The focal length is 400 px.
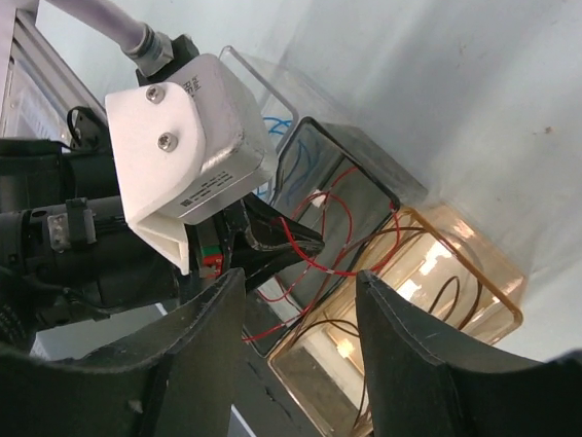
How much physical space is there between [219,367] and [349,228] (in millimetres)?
220

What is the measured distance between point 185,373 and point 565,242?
0.768 feet

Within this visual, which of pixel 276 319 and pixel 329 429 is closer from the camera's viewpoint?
pixel 329 429

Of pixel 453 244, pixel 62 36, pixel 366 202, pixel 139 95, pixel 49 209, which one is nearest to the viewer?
pixel 139 95

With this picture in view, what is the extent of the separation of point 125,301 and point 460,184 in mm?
206

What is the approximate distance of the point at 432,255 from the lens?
0.894 ft

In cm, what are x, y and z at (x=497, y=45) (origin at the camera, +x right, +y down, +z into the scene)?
(12.0, -10.1, 23.1)

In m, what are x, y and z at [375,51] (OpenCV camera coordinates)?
(0.058, -0.114, 0.276)

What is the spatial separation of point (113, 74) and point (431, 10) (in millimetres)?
360

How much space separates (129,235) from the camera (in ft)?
0.594

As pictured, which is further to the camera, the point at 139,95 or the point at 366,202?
the point at 366,202

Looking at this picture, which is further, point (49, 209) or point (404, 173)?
point (404, 173)

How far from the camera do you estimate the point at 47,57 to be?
54.2 centimetres

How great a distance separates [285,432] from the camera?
1.240ft

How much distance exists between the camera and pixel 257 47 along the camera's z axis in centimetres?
33.4

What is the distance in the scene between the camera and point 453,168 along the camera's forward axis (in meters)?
0.256

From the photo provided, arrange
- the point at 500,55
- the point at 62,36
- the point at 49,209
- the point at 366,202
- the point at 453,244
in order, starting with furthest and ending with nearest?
the point at 62,36
the point at 366,202
the point at 500,55
the point at 453,244
the point at 49,209

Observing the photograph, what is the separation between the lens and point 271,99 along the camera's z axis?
0.333 metres

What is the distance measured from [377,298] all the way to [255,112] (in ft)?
0.226

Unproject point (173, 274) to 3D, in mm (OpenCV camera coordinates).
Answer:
(-54, 25, 185)

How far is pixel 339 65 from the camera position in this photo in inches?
11.55

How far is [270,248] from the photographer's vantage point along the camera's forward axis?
0.704ft

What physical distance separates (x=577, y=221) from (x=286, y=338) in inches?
7.61
